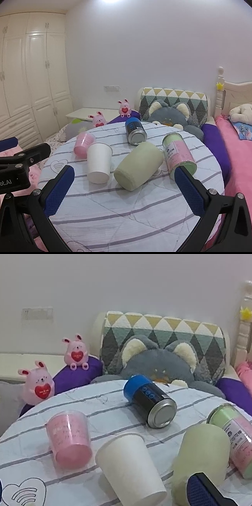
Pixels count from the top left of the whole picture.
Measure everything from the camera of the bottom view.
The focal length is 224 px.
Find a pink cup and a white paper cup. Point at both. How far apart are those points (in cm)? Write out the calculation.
Pink cup: at (70, 439), depth ≈ 30.6 cm
White paper cup: at (130, 473), depth ≈ 24.9 cm
Gap across the image ≈ 8.1 cm
Depth gap = 30.6 − 24.9 = 5.7 cm
Total distance = √(gap across the image² + depth gap²) = √(8.1² + 5.7²) = 9.9 cm
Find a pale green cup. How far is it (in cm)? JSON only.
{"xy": [201, 461], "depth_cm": 24.9}
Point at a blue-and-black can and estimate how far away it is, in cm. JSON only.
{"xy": [149, 400], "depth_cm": 39.2}
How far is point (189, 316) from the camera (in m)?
1.112
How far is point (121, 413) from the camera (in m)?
0.450
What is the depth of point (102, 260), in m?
1.087
